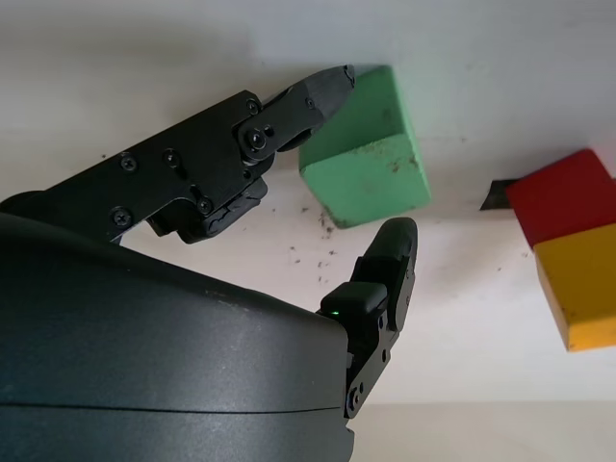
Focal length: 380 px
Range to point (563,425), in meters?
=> 0.659 m
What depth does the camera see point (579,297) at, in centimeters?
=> 17.7 cm
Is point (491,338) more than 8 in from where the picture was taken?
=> Yep
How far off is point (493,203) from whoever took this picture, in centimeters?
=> 24.5 cm
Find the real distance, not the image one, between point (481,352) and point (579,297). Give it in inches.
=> 13.4 in
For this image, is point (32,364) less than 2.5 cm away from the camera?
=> Nope
